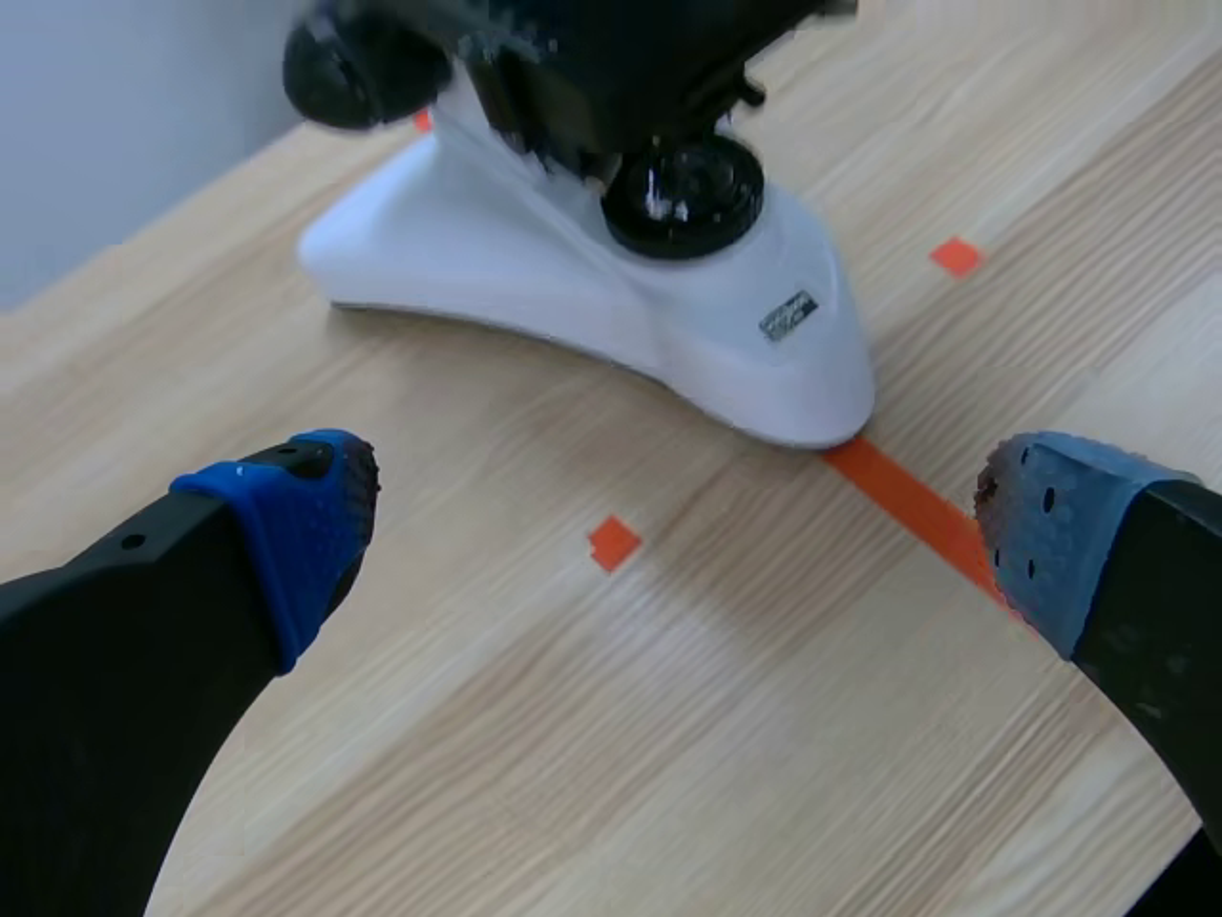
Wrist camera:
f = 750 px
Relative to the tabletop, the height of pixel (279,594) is 20.9 cm.
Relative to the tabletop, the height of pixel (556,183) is 7.4 cm.
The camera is 28.7 cm above the tabletop.
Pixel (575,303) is 4.7 cm above the tabletop.
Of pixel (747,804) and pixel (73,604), pixel (73,604) is higher.
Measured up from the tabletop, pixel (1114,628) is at 19.4 cm.
